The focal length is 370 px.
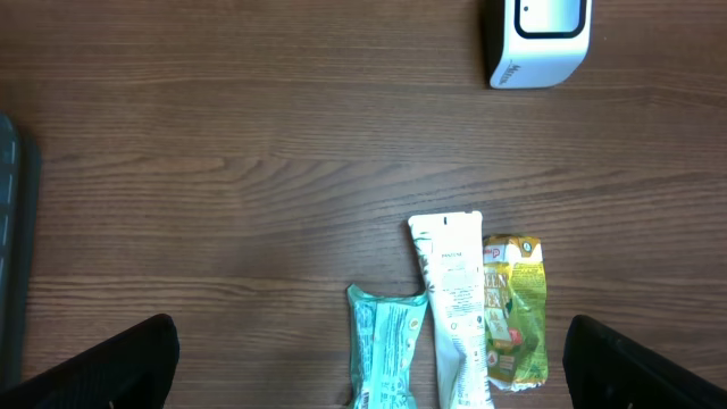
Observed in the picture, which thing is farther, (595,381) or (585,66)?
(585,66)

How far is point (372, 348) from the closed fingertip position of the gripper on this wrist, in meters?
0.260

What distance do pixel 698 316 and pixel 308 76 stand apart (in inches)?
19.50

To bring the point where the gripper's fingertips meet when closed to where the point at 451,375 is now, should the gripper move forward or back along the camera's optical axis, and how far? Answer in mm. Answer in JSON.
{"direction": "forward", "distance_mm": 237}

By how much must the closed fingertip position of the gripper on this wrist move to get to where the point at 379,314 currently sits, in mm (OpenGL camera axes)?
(14, -67, -247)

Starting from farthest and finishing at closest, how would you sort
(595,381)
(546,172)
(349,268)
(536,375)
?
(546,172), (349,268), (536,375), (595,381)

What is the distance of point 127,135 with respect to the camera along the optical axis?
38.3 centimetres

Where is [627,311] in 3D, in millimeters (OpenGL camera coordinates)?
(279, -113, -388)

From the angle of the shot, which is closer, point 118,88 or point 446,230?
point 446,230

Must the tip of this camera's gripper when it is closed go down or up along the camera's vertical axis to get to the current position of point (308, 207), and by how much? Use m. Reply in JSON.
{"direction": "up", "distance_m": 0.032}

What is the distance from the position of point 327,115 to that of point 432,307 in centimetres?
22.6

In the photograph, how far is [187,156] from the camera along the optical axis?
0.384m

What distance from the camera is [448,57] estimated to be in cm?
42.1

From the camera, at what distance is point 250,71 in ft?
1.323

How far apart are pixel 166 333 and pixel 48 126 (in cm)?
42.0

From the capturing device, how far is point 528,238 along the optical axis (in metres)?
0.344

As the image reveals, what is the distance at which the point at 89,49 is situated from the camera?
0.396 metres

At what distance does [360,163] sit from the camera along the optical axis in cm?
39.5

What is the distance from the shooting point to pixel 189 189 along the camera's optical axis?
379mm

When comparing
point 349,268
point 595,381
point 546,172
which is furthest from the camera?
point 546,172

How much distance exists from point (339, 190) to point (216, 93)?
0.170 m

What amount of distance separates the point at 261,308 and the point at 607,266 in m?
0.367

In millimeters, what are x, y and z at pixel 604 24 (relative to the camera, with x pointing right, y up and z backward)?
(290, 220, -441)

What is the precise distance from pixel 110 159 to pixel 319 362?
0.298 metres

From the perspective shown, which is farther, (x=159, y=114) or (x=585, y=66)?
(x=585, y=66)

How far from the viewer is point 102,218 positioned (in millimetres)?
369

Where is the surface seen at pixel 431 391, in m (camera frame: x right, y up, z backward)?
(0.065, -0.184, -0.363)
